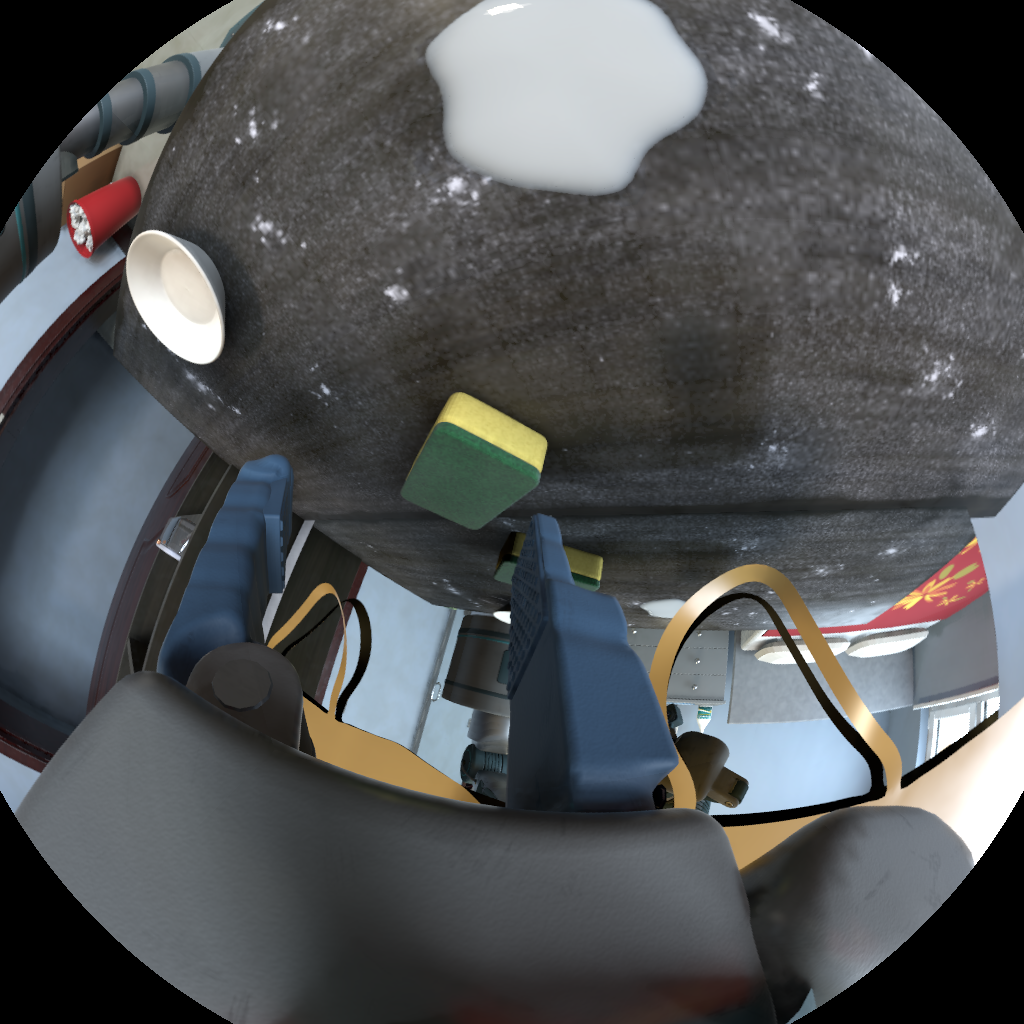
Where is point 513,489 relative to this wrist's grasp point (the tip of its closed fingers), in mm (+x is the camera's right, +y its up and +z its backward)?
(-3, 27, -59)

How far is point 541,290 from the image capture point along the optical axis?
0.12m

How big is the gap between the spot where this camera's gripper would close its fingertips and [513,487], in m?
0.06

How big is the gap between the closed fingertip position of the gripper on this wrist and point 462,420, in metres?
0.08

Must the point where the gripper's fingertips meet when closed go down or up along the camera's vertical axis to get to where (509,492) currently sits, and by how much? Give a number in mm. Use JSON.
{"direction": "up", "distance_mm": 26}

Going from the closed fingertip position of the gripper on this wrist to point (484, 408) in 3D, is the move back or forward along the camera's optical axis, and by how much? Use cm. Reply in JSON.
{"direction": "forward", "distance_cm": 4.4}

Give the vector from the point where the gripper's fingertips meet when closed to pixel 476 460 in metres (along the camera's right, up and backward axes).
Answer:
(-0.023, 0.042, -0.042)

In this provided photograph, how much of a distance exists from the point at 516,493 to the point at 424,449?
0.06 m

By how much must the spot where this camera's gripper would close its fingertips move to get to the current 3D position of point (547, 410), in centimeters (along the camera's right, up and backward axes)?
(1.6, 7.0, -4.2)

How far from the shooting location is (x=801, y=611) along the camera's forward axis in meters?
0.14

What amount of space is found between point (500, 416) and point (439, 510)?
0.09 metres

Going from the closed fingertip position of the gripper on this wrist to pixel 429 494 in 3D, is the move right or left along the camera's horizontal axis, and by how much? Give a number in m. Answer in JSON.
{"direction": "left", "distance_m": 0.059}

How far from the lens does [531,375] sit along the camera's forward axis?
167 mm

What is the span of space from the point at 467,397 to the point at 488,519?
9.0cm

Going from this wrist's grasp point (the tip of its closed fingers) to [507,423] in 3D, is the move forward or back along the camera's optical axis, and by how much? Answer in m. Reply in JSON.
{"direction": "forward", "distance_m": 0.048}

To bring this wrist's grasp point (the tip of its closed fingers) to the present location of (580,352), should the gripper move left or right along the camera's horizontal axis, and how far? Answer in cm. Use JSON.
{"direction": "right", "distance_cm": 2.8}

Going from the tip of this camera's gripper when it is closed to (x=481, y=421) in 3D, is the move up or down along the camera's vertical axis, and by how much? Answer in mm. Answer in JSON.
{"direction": "up", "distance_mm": 63}

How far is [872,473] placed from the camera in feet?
0.46

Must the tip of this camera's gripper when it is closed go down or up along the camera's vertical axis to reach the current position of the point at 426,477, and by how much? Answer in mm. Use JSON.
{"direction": "up", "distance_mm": 36}

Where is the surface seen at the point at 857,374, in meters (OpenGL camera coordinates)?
(0.164, 0.065, -0.099)
